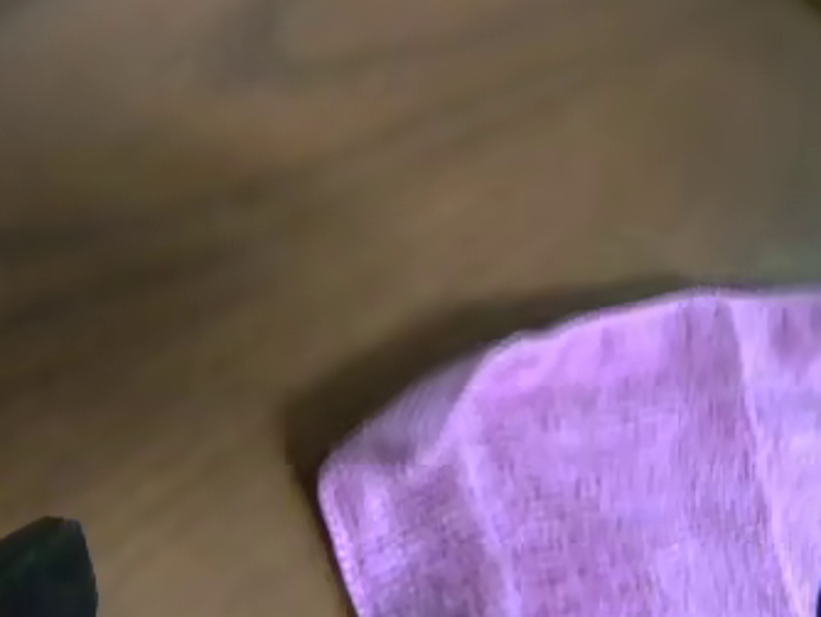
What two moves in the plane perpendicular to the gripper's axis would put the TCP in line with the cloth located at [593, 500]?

right: 1.7 inches / down: 3.3 inches

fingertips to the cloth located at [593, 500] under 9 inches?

yes

